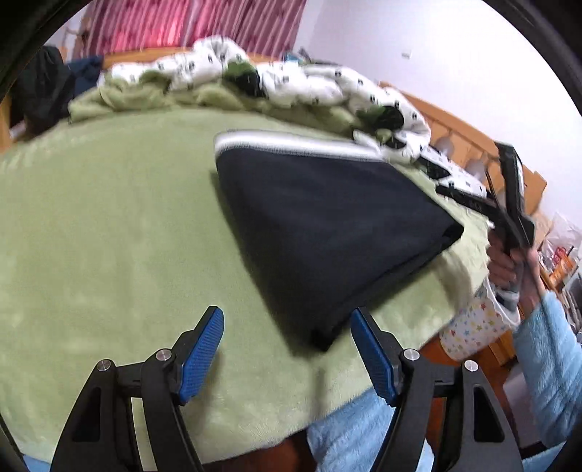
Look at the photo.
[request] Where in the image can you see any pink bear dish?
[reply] This photo doesn't show any pink bear dish.
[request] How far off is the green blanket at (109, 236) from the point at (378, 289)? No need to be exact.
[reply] 11 inches
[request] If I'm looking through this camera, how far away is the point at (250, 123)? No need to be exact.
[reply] 23 inches
